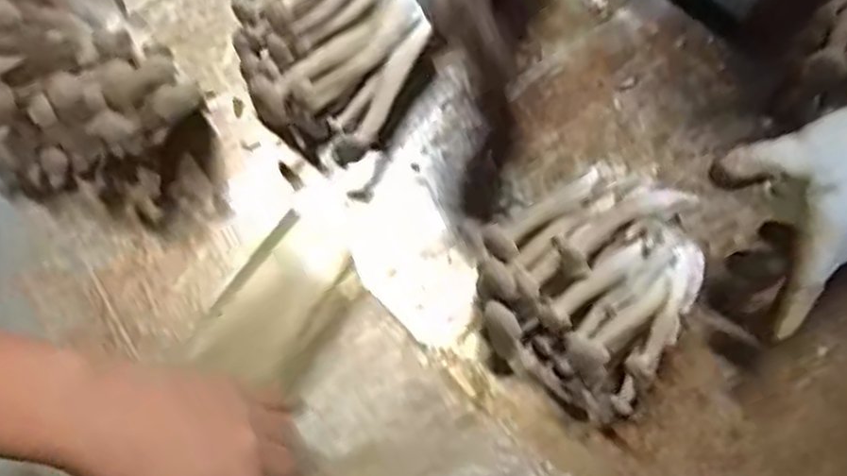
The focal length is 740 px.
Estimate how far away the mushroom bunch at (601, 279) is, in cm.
51.1
